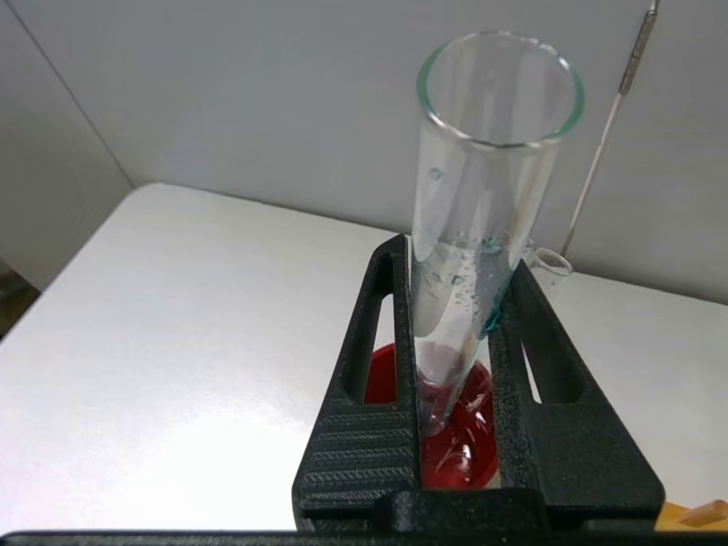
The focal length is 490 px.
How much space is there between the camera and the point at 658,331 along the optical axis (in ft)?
1.140

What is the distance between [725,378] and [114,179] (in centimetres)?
56.2

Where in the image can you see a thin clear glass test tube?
(487,190)

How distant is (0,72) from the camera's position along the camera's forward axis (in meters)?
0.428

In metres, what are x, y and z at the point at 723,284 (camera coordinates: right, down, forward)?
(0.273, 0.009, 0.350)

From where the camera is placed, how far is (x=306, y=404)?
341 millimetres

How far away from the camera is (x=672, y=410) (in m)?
0.312

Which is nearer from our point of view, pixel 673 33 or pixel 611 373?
pixel 673 33

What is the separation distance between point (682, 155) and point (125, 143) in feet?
1.456

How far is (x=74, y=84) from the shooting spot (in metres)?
0.408

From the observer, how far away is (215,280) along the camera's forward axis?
0.415m

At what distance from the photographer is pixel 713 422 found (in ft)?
0.997

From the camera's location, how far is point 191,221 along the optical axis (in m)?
0.459

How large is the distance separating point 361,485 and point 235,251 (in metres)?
0.382

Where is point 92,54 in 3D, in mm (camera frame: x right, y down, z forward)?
(-200, -161, 373)

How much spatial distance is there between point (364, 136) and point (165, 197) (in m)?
0.231

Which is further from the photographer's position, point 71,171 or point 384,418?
point 71,171

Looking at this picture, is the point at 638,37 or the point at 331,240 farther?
the point at 331,240

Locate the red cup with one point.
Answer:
(453, 440)
